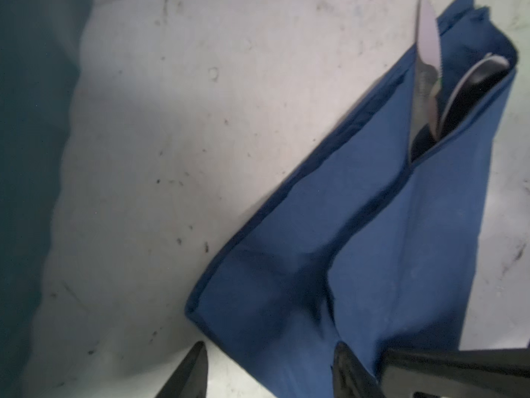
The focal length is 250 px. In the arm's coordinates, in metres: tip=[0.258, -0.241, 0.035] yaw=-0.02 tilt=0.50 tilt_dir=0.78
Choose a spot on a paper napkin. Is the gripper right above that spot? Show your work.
Paper napkin: pixel (368, 233)
Going straight down, the gripper lands at: (258, 336)
Gap right in the picture: about 0.050 m
Gap up in the picture: about 0.040 m
Picture right, in the arm's axes = (cos(yaw), sin(yaw)) = (cos(-0.02), sin(-0.02)) = (1.000, -0.020)
Picture up, in the arm's axes = (-sin(yaw), cos(yaw)) = (0.020, 1.000)
Move = gap right * picture right + gap up * picture up = 0.050 * (1.000, -0.020) + 0.040 * (0.020, 1.000) = (0.051, 0.039) m
New position = tip + move = (0.258, -0.241) + (0.051, 0.039) = (0.309, -0.202) m
Distance to move = sqrt(0.051^2 + 0.039^2) = 0.064 m
Lined up (within 0.02 m)? 0.064 >= 0.02, so no
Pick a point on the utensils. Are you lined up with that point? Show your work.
Utensils: pixel (426, 50)
Going straight down, the gripper lands at: (258, 336)
Gap right in the picture: about 0.086 m
Gap up in the picture: about 0.121 m
Picture right, in the arm's axes = (cos(yaw), sin(yaw)) = (cos(-0.02), sin(-0.02)) = (1.000, -0.020)
Picture up, in the arm's axes = (-sin(yaw), cos(yaw)) = (0.020, 1.000)
Move = gap right * picture right + gap up * picture up = 0.086 * (1.000, -0.020) + 0.121 * (0.020, 1.000) = (0.088, 0.119) m
New position = tip + move = (0.258, -0.241) + (0.088, 0.119) = (0.346, -0.122) m
Distance to move = sqrt(0.088^2 + 0.119^2) = 0.148 m
Lined up (within 0.02 m)? 0.148 >= 0.02, so no
